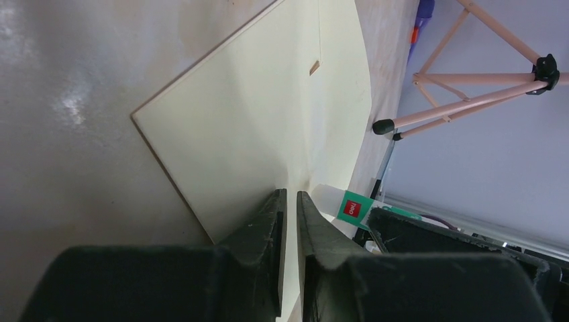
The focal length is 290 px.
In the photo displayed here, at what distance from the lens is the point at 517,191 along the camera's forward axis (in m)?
0.741

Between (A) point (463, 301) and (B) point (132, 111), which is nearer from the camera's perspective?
(A) point (463, 301)

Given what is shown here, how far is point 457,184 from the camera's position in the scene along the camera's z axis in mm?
799

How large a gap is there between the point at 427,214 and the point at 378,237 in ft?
2.547

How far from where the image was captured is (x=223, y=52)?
8.9cm

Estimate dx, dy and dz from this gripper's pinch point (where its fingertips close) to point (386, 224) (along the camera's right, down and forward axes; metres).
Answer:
(0.057, 0.017, 0.019)

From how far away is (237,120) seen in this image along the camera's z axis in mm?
104

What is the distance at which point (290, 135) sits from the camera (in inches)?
5.76

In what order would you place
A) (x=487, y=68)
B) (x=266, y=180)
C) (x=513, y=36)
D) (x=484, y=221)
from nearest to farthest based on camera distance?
1. (x=266, y=180)
2. (x=513, y=36)
3. (x=487, y=68)
4. (x=484, y=221)

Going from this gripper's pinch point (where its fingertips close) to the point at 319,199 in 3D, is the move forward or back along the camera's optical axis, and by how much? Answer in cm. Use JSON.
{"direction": "forward", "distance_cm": 3.9}

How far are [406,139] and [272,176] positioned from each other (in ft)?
2.379

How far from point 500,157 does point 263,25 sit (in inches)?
31.79

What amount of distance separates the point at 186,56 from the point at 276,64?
0.158ft

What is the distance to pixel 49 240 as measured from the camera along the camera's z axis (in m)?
0.057

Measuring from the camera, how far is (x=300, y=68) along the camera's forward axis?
5.49 inches

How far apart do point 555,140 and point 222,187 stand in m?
0.820

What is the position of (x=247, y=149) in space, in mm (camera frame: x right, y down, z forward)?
(-16, -4, 115)

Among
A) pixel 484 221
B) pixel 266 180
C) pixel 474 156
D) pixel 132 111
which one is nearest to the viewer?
pixel 132 111

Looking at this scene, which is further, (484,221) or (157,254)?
(484,221)

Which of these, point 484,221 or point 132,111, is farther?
point 484,221

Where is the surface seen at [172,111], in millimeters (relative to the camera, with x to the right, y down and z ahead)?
(-31, -13, 77)

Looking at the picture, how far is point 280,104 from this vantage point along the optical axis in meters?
0.130

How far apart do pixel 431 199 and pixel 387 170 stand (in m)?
0.195

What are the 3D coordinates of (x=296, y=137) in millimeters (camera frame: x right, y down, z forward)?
(4, -12, 155)

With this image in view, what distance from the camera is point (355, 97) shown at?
0.804 feet

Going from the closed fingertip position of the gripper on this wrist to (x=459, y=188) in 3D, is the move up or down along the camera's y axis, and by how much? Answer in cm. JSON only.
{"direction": "down", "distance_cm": 5.6}

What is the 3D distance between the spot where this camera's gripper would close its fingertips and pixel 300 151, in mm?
29
